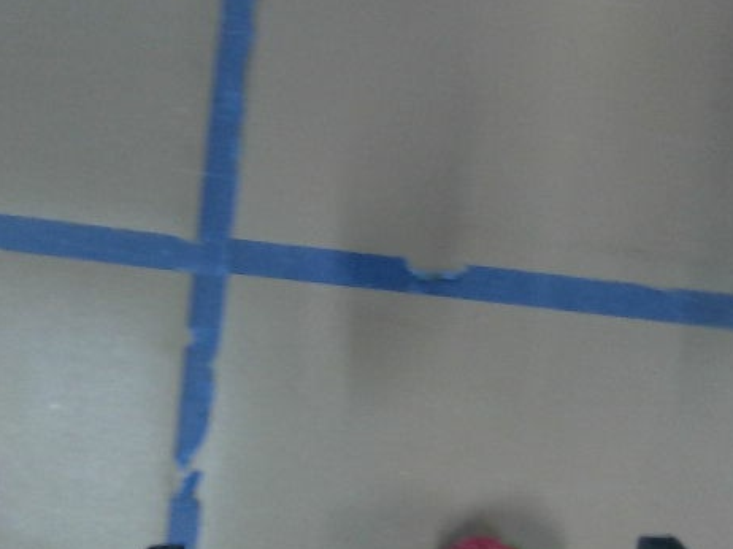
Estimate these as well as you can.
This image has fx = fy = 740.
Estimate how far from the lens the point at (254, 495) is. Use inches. Roughly 8.3 in from the viewpoint.
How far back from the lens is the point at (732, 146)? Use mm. Somewhere near 198 mm.
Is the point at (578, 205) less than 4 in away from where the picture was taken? no
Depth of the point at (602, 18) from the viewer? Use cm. About 19.3 cm.
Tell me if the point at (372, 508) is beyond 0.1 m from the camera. yes
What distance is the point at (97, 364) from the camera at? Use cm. Close to 20.5 cm.
